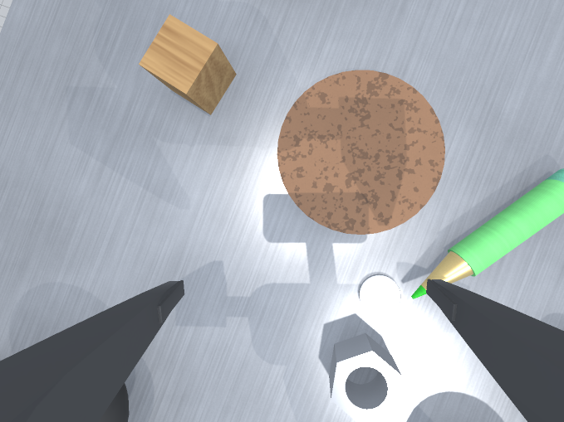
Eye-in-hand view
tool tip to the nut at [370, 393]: 82 millimetres
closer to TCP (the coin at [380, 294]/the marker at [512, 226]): the coin
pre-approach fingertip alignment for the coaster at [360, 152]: right: 32 millimetres; up: 54 millimetres
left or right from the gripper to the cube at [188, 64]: left
